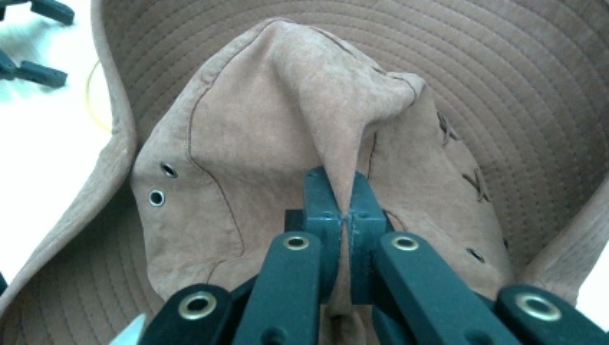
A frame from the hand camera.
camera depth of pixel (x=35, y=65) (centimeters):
33
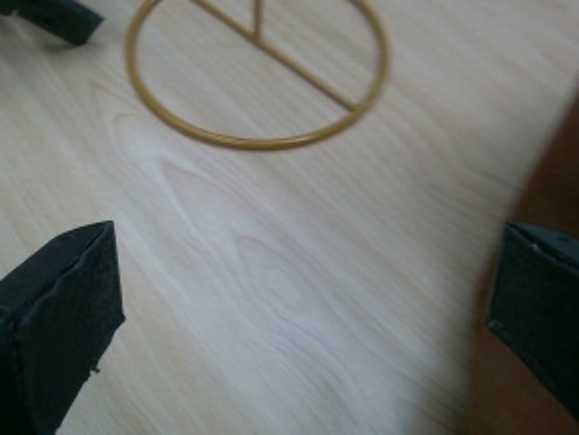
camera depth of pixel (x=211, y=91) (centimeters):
26
